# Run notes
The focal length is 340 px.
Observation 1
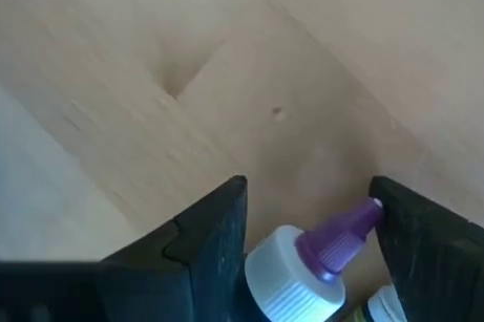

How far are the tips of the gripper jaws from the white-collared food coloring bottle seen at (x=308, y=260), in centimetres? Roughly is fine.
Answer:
3 centimetres
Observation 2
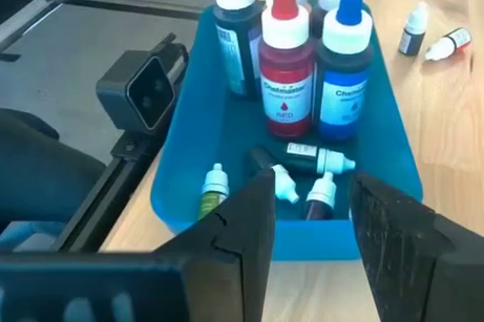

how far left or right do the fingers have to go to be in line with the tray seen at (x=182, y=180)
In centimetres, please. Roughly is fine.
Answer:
6 centimetres to the left
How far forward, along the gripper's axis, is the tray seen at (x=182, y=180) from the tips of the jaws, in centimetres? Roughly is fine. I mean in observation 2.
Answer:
7 centimetres
